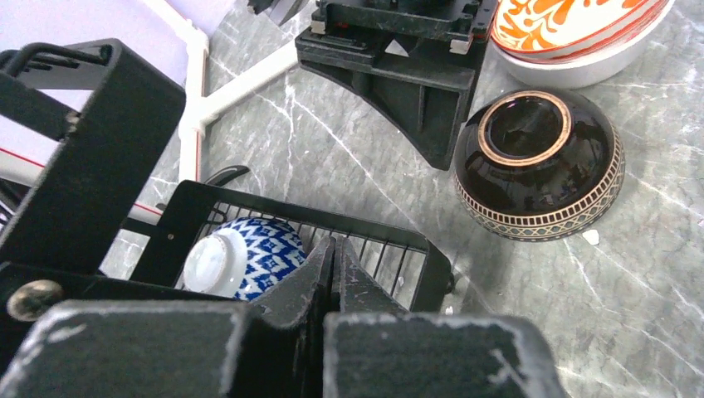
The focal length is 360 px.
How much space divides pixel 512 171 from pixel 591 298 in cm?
9.4

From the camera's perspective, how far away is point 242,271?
0.278m

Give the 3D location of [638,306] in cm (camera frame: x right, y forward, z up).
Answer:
(16.8, 20.8, -6.2)

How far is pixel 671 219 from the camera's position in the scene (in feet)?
0.706

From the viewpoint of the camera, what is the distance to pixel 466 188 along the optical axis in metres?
0.250

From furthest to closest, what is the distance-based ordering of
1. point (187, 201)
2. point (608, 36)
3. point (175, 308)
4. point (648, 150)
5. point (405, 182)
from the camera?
point (187, 201) > point (405, 182) > point (648, 150) > point (608, 36) > point (175, 308)

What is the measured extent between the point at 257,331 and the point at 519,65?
26.7 cm

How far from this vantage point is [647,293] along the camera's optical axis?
0.682ft

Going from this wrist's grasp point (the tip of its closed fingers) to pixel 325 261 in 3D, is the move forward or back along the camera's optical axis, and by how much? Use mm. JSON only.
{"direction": "back", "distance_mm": 39}

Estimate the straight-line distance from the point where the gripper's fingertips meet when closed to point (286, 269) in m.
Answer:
0.148

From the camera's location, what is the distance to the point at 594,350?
21.0 centimetres

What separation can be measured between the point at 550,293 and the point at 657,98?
15.4 cm

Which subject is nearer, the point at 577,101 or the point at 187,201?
the point at 577,101

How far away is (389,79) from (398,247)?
0.141m

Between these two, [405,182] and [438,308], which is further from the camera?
[405,182]

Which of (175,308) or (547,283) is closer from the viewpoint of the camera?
(175,308)

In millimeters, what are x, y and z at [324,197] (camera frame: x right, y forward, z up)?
(-27, 359, 4)

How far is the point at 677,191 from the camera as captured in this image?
219 mm

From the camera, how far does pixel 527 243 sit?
0.821 ft

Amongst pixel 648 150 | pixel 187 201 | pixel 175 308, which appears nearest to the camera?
pixel 175 308

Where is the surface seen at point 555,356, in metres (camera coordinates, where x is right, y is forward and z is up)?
(0.126, 0.218, -0.096)

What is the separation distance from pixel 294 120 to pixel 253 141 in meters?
0.064

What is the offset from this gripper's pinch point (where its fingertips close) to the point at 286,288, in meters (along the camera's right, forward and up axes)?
(-0.010, -0.059, -0.005)

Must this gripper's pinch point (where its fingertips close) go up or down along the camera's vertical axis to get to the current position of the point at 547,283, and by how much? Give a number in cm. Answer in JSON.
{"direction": "down", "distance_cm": 3.7}

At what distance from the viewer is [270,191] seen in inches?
15.73

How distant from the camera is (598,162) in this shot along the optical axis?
0.210 m

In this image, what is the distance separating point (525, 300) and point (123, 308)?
0.252m
